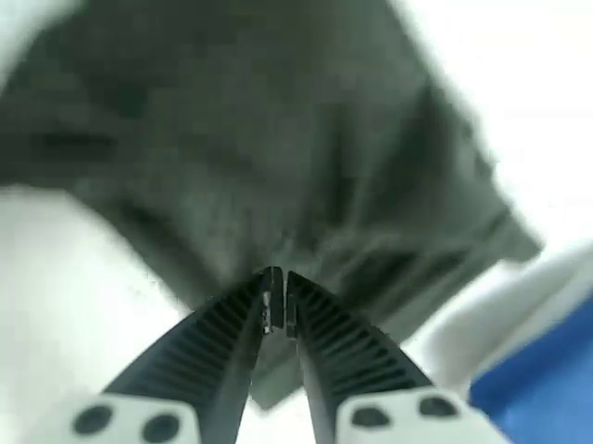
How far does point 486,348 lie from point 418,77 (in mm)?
145

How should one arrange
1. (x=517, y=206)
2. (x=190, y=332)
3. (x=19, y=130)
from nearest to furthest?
(x=190, y=332), (x=19, y=130), (x=517, y=206)

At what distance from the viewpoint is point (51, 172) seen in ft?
0.56

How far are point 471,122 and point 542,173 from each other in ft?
0.14

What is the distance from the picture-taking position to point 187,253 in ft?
0.60

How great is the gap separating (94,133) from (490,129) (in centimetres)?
16.8

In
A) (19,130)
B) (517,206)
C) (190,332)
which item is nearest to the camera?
(190,332)

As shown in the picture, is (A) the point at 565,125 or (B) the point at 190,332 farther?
(A) the point at 565,125

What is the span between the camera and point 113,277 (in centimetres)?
19.7

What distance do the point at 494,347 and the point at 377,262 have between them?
88 mm

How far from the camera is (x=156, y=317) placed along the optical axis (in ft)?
0.67

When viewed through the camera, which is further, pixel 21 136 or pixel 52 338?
pixel 52 338

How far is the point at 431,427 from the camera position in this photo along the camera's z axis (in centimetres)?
7.0

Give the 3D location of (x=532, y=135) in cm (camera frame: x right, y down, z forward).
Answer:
(10.1, -3.9, 18.8)

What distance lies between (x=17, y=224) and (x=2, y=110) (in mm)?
52

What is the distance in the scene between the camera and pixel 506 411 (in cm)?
18.3

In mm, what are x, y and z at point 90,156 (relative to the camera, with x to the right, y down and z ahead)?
(-88, -27, 170)

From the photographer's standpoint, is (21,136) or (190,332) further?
(21,136)

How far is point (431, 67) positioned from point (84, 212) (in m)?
0.16

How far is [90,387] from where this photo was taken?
21.2cm

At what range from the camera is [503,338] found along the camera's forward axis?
22.1 centimetres

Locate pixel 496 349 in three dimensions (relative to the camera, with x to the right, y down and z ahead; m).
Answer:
(0.101, 0.067, 0.223)

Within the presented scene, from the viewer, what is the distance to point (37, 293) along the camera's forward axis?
19.7cm
